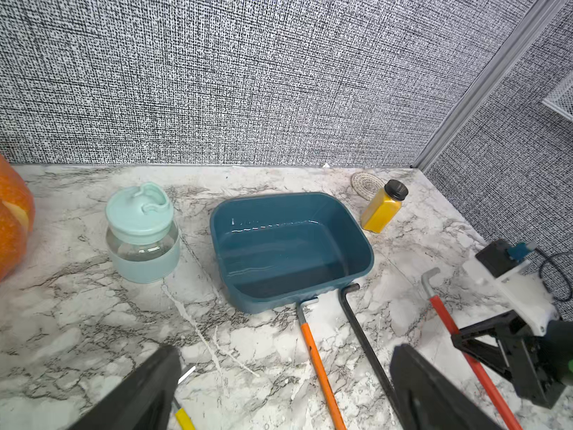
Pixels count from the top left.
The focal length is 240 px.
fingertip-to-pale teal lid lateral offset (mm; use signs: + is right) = -153
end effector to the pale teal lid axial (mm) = 174
